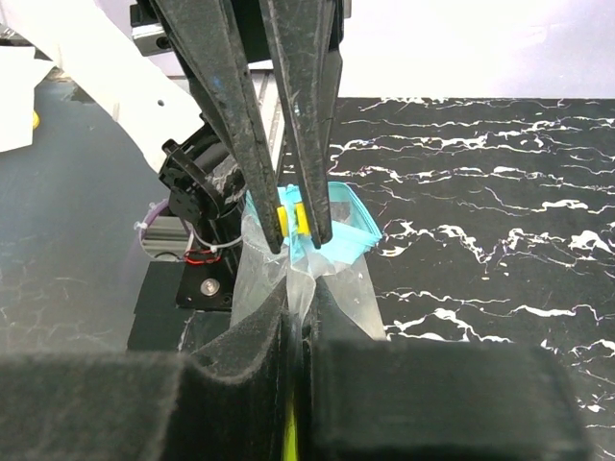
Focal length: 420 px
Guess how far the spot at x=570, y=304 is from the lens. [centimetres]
40.7 centimetres.
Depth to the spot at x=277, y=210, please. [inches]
4.8 inches.
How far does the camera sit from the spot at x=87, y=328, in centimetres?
43.1 centimetres.
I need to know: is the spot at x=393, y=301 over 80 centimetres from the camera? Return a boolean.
False
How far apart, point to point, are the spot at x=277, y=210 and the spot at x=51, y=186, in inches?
21.5 inches.
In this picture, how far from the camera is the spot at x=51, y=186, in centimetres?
55.6 centimetres.
